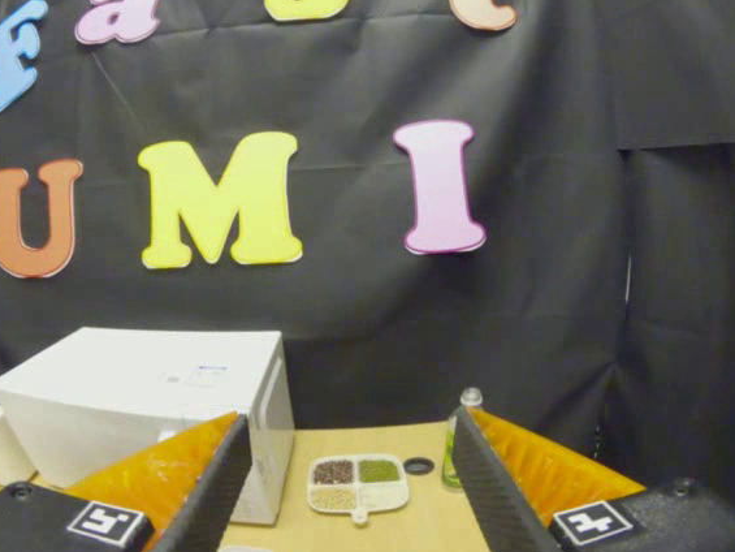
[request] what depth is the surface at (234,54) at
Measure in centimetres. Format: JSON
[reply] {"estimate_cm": 74.4}
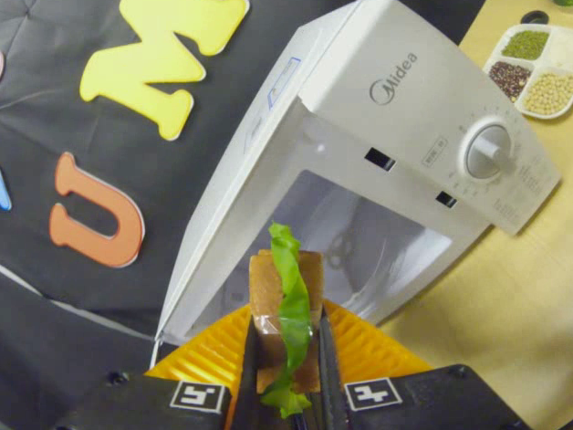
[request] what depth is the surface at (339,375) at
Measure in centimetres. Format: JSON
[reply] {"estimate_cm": 8.3}
